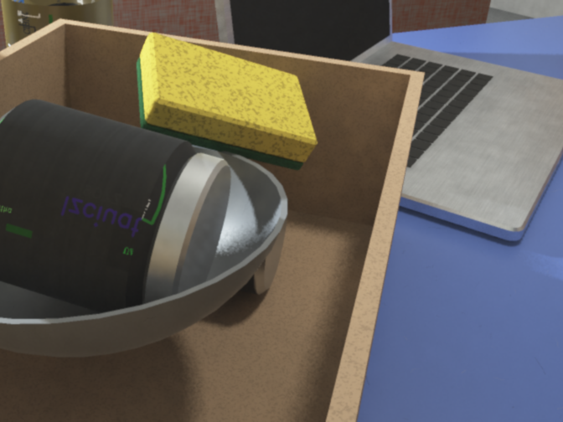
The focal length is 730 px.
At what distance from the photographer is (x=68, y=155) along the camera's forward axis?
0.965ft

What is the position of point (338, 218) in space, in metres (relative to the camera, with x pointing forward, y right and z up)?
(0.537, 0.041, -0.005)

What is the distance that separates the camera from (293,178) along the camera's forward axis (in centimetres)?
52.9

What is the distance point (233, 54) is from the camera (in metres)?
0.493

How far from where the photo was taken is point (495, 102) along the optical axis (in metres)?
0.738

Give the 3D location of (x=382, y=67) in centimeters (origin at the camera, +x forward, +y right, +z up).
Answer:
(48.1, 6.6, 9.4)

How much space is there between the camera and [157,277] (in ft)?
0.953

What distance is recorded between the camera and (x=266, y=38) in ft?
2.052

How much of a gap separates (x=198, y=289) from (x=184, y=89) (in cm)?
14.9

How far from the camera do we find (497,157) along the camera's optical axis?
62.8 centimetres

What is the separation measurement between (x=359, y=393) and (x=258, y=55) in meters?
0.312

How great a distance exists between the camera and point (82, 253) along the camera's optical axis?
0.948 feet

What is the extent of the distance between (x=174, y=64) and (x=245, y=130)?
55 millimetres

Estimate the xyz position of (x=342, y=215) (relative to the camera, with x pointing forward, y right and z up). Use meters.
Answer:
(0.535, 0.044, -0.003)

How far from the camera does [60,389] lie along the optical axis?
37.1cm

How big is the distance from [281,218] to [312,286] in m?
0.140
